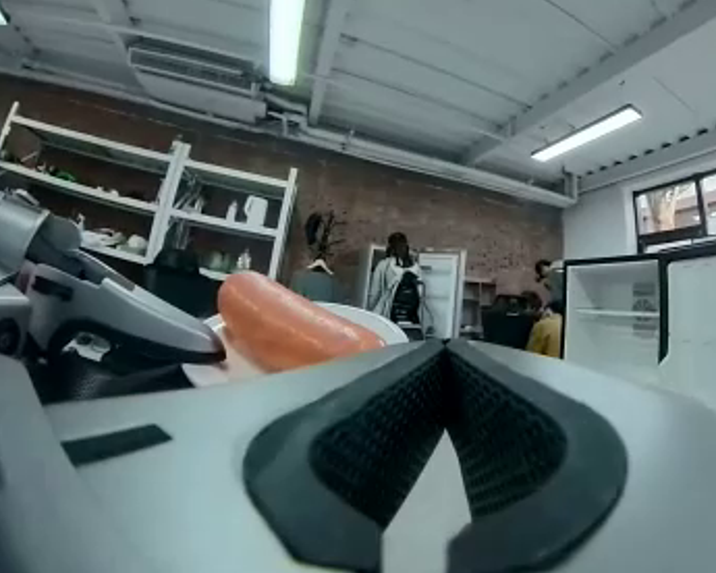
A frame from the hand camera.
Which is at less depth: pixel (478, 320) or pixel (445, 88)? Answer in a sentence. Answer: I'd say pixel (445, 88).
Measure how far pixel (513, 275) and pixel (538, 38) are from each other. Tell me briefly. Answer: Somewhere around 10.2 ft.
Distance from camera to pixel (312, 79): does it exceed 4.3 ft? Answer: yep
What is the depth value of pixel (538, 38)? Answer in a sentence. Answer: Its depth is about 4.8 ft.
How far from the camera would you say pixel (513, 275) is? Tell me briefly. Answer: Roughly 12.9 ft.
distance from camera to pixel (397, 142)? Tell me briefly. Answer: Around 12.1 ft.
